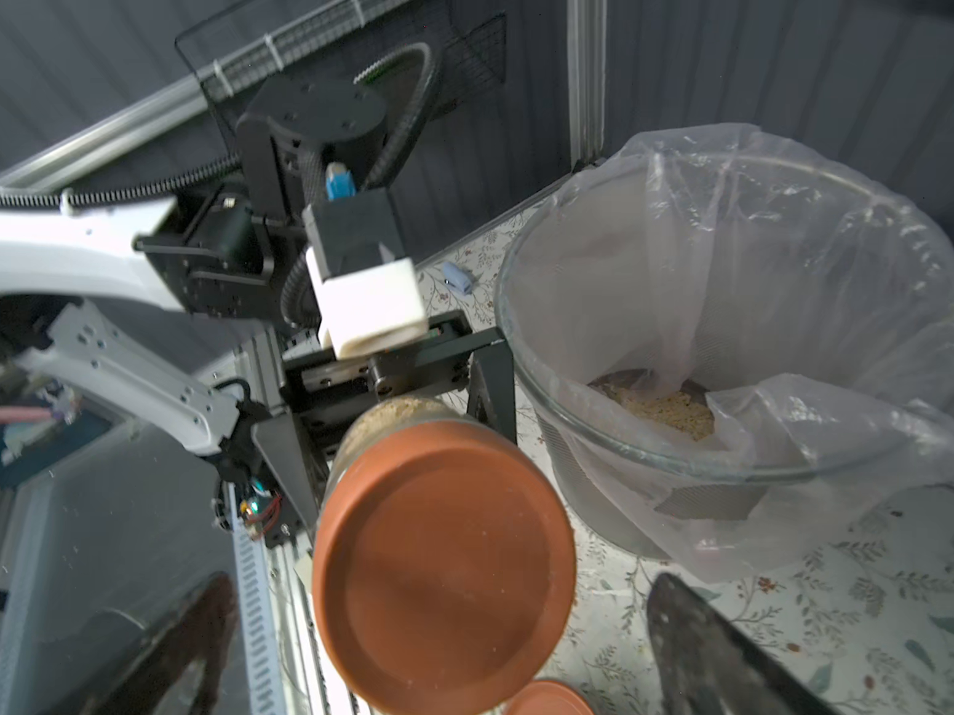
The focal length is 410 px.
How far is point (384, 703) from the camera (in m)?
0.117
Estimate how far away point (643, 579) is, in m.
0.427
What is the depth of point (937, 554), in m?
0.377
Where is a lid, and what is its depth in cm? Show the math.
Pixel: (445, 539)
Edges: (313, 565), (574, 576)
Apparent span = sqrt((574 - 313)^2 + (576 - 565)^2) = 261 px
Physical span: about 7.8 cm
Depth = focal length * physical span / apparent span = 410 * 7.8 / 261 = 12.3 cm
